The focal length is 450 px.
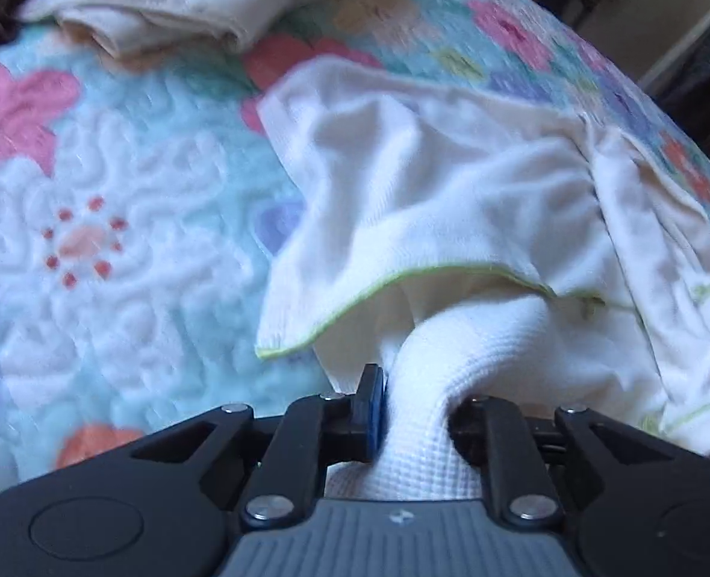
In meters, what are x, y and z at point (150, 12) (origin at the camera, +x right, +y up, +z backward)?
(-0.146, 0.186, -0.245)

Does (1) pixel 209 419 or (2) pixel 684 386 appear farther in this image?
(2) pixel 684 386

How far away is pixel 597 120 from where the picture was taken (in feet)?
1.727

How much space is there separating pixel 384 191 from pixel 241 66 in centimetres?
15.1

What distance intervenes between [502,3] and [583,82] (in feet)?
0.611

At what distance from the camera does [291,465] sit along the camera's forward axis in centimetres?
7.4

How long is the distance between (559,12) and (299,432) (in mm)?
1213

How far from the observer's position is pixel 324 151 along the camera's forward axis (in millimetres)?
267

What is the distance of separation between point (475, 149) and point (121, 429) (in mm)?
317

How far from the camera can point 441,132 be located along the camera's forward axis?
0.333 metres

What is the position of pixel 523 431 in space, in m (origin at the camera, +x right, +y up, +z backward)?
(0.033, -0.029, -0.083)

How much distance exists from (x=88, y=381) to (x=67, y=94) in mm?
189

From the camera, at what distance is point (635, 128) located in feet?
1.951

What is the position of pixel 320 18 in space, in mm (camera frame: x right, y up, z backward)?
(-39, 258, -377)

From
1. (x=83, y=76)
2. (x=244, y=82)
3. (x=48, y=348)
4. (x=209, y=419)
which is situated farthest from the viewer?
(x=244, y=82)

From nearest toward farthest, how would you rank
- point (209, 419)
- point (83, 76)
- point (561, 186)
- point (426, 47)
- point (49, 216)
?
point (209, 419)
point (49, 216)
point (83, 76)
point (561, 186)
point (426, 47)

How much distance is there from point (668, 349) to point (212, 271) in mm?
347

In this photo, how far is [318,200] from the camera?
0.808 ft

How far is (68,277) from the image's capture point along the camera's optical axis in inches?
7.62

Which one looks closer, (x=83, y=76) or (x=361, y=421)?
(x=361, y=421)

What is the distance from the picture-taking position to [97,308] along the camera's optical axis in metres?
0.194

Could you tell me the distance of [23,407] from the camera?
6.19 inches

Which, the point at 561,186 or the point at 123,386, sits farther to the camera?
the point at 561,186
